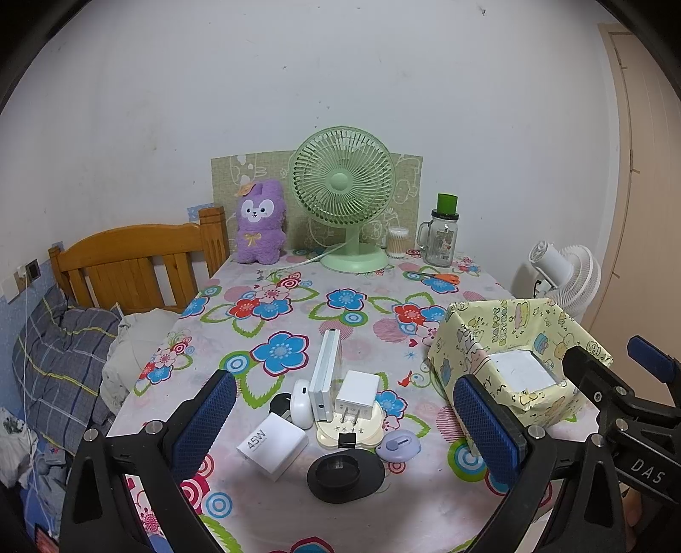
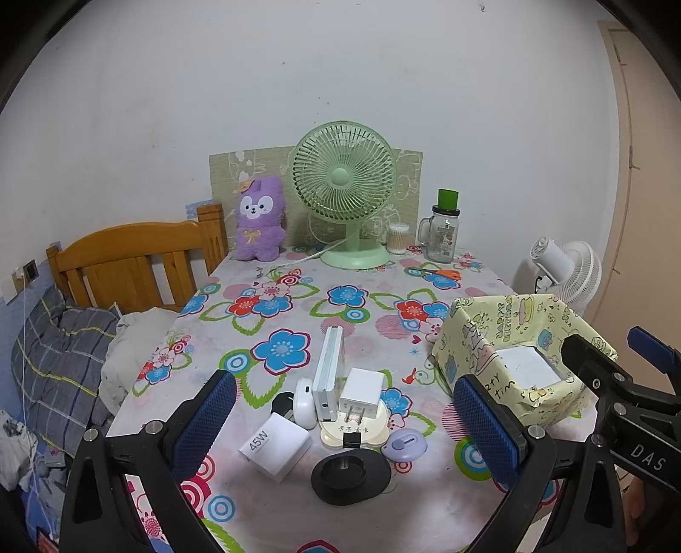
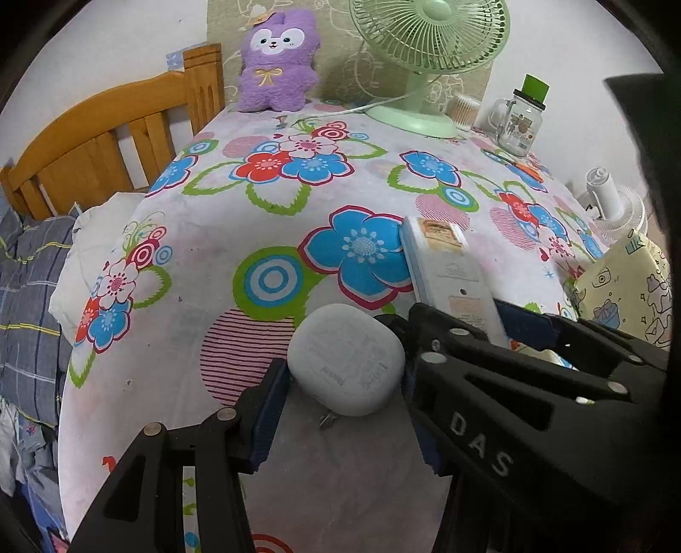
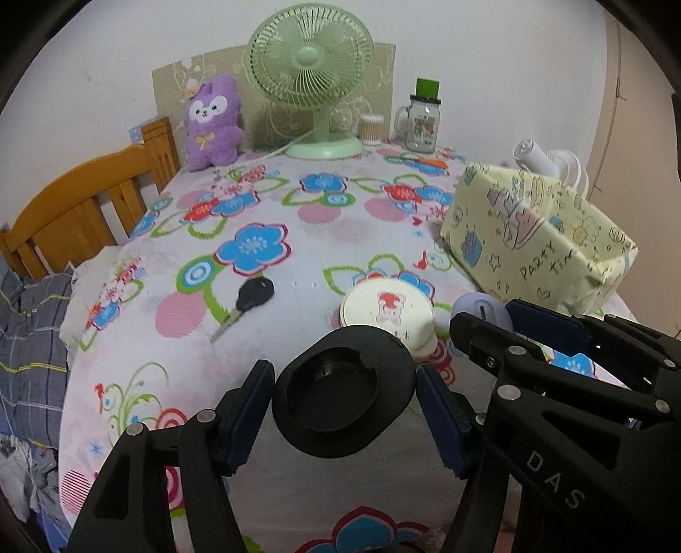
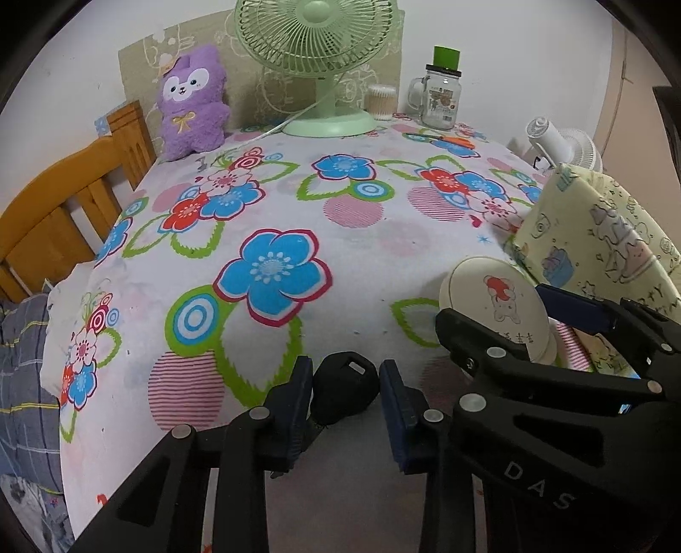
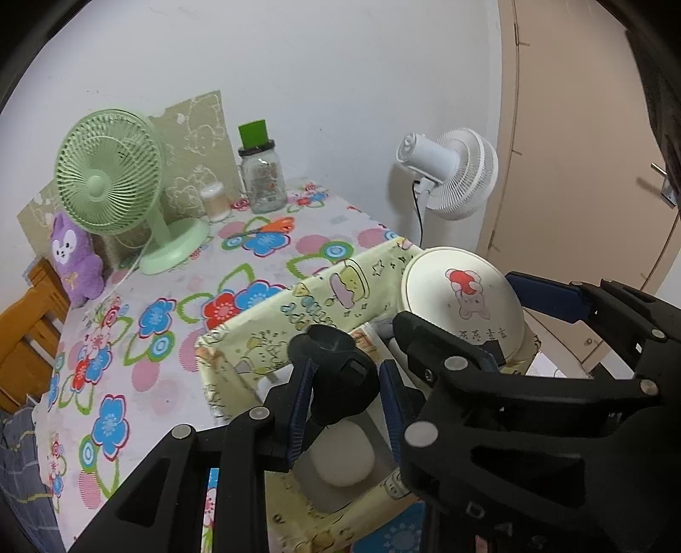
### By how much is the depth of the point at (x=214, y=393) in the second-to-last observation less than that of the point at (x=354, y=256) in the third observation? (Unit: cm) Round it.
5 centimeters

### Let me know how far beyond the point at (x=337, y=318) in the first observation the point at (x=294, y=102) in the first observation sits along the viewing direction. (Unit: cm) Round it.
around 11 centimeters

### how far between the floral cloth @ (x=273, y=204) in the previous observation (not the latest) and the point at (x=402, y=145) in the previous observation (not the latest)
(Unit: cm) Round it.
around 24 centimeters

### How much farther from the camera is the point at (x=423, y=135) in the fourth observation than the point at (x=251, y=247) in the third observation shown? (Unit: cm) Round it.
32 centimeters

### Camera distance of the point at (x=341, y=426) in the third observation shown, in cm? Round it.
around 11 centimeters

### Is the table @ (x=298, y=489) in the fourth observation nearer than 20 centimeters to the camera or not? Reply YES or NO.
YES

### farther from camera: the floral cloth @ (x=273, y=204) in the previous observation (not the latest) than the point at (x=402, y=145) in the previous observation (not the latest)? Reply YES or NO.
NO

